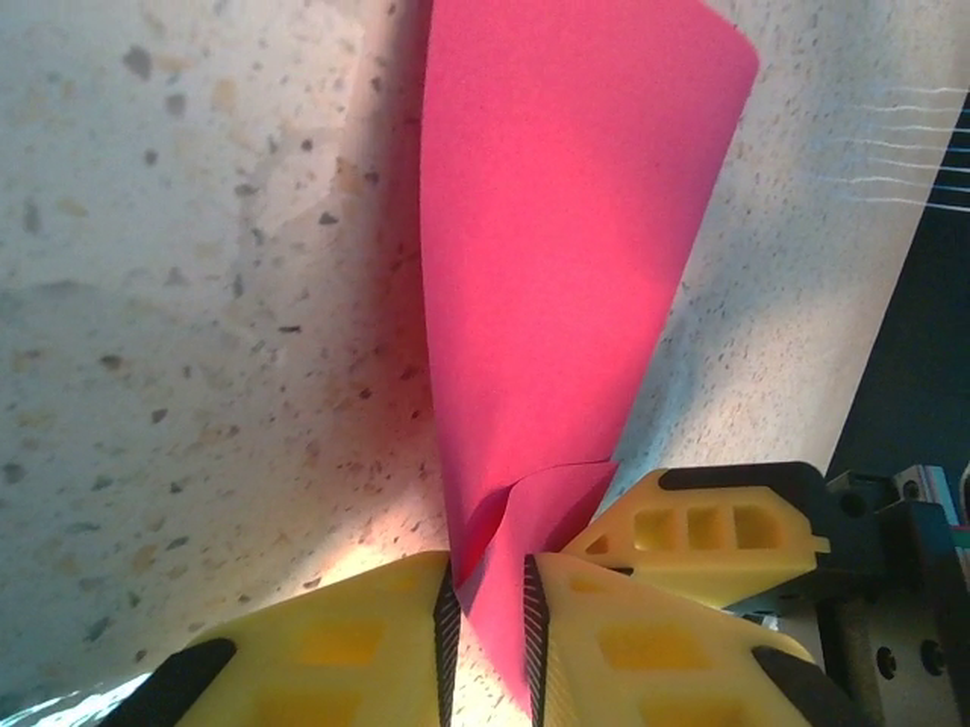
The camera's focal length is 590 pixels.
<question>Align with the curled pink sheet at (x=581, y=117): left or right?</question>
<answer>right</answer>
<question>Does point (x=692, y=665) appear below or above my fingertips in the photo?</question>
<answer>below</answer>
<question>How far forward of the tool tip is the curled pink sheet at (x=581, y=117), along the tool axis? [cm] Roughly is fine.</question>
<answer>around 4 cm</answer>
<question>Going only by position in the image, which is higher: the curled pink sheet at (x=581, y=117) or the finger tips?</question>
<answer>the curled pink sheet at (x=581, y=117)</answer>
